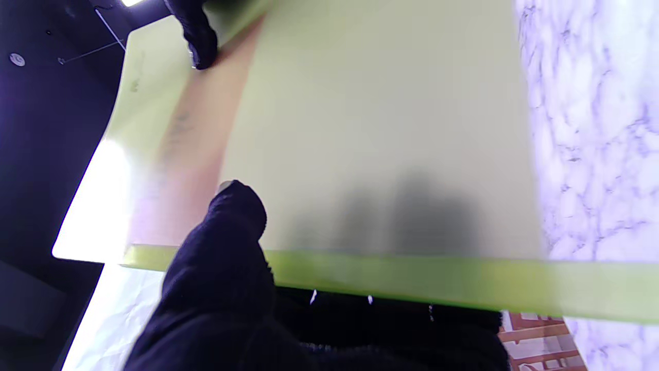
**Depth order question: does pixel x=119, y=14 come after pixel x=629, y=87 going away from the camera? (yes/no)**
Yes.

**How far does pixel x=91, y=325 lie from the point of view of this shot? Reply in plain English.**
Roughly 2.4 feet from the viewpoint.

**How far is pixel x=635, y=163 from pixel x=34, y=225? Reply in plain English.**
The distance is about 10.5 feet.

**Distance of pixel x=76, y=25 from the lens? Reply in plain English.**
Maybe 8.1 feet.

**Distance between pixel x=19, y=228 and pixel x=119, y=14 please
Reply in plain English.**
About 6.5 feet.

**Compute the depth of pixel x=19, y=228 in camera coordinates. Reply in plain English.**
The depth is 6.9 feet.

